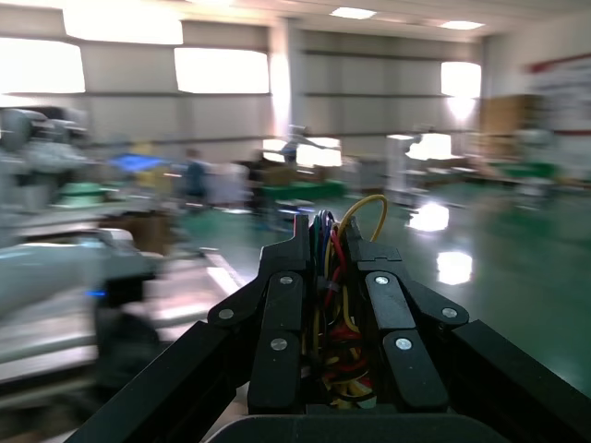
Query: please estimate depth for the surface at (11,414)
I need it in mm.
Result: 1424 millimeters
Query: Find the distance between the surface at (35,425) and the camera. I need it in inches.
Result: 53.6 inches
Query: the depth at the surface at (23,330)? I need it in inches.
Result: 47.4 inches
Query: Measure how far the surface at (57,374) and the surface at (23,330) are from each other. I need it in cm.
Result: 29.1 centimeters
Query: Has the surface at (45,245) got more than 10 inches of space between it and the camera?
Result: Yep
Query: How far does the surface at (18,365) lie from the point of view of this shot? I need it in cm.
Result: 102.3 centimeters
